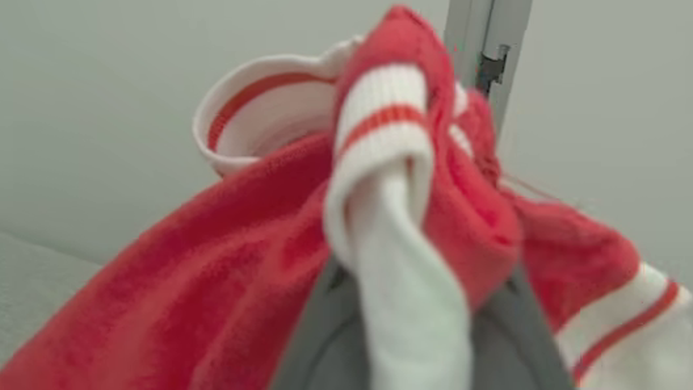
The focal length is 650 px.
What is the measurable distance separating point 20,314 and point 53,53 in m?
0.415

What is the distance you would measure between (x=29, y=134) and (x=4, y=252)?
376mm

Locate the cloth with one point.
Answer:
(400, 219)

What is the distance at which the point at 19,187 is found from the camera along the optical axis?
81.7 centimetres

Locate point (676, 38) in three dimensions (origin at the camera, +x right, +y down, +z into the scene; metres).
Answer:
(0.251, -0.120, 0.457)

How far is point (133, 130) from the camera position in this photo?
0.709m

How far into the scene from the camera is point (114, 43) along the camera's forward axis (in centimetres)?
67.2

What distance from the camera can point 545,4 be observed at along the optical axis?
0.488 m

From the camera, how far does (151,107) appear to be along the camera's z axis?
27.06 inches

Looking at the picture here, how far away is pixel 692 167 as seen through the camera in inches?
19.34

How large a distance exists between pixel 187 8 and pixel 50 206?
33.5 centimetres

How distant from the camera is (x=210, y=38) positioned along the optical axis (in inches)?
24.56

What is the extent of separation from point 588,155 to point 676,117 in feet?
0.253

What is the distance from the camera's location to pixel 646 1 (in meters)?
0.456

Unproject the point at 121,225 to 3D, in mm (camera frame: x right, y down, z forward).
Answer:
(-256, 33, 773)
